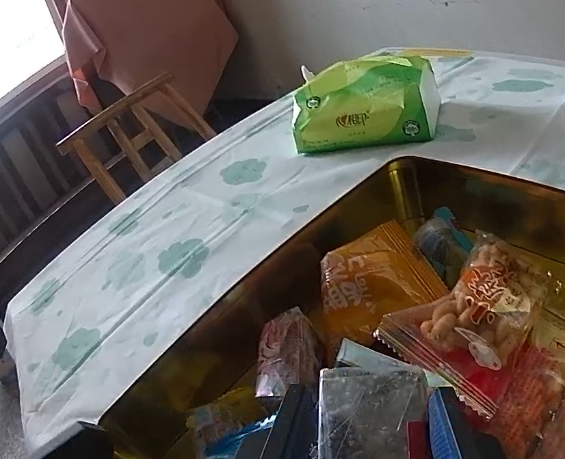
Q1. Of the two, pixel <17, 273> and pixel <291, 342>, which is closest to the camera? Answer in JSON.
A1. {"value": "pixel <291, 342>"}

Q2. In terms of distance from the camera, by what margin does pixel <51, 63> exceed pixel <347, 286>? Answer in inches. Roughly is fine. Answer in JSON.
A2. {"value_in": 84}

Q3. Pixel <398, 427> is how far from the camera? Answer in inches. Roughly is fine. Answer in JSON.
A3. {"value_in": 4}

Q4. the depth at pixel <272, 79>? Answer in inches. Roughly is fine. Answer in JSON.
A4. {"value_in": 88}

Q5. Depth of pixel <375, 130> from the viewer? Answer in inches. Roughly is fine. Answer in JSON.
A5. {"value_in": 15}

